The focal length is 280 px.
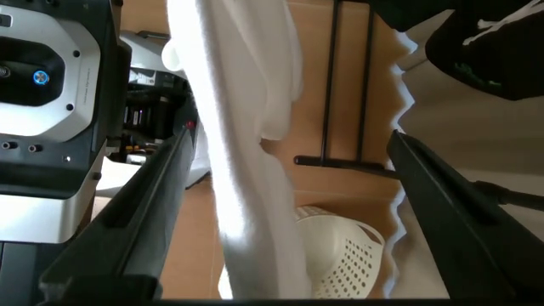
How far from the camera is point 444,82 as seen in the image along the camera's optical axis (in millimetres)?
1017

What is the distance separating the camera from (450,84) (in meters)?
0.99

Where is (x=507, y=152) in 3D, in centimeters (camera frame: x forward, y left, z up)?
(75.4, -66.1, 0.3)

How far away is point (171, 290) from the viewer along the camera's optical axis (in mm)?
1219

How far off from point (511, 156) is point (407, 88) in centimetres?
58.6

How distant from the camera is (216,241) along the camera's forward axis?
1.22 meters

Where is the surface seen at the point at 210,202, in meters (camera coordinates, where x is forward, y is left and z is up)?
(1.214, 0.265, -0.217)

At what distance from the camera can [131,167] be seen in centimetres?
91.2

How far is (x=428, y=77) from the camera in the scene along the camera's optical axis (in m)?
1.10

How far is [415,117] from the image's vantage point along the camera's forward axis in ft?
3.87

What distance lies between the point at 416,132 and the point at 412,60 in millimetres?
311

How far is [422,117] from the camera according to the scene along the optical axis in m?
1.15

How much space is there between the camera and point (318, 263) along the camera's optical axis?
1.14m

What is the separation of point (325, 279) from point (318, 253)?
0.10 m

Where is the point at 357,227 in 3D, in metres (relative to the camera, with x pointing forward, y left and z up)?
(1.042, -0.332, -0.281)

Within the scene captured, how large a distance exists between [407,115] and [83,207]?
4.107 feet
